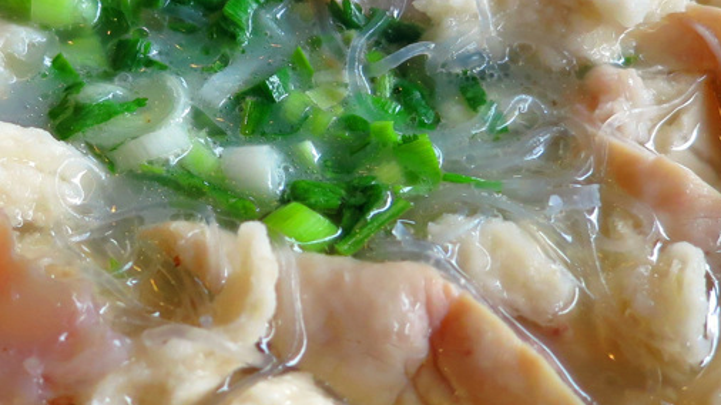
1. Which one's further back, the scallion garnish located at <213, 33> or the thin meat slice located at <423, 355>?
scallion garnish
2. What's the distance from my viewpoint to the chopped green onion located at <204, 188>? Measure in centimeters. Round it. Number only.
23
